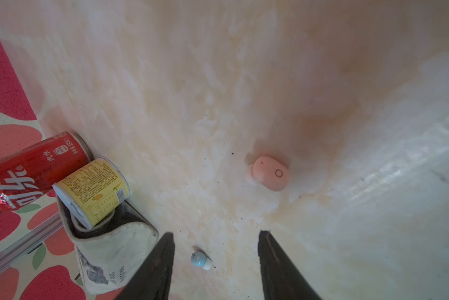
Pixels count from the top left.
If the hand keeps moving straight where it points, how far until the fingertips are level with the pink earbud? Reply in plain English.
The forward distance from the fingertips along the gripper's pointing direction to the pink earbud is 2.8 centimetres.
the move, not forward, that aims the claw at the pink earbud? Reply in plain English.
To face the pink earbud head-on, the hand should translate 3.2 centimetres right and 2.3 centimetres up.
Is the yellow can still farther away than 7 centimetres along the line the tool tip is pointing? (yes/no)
Yes.
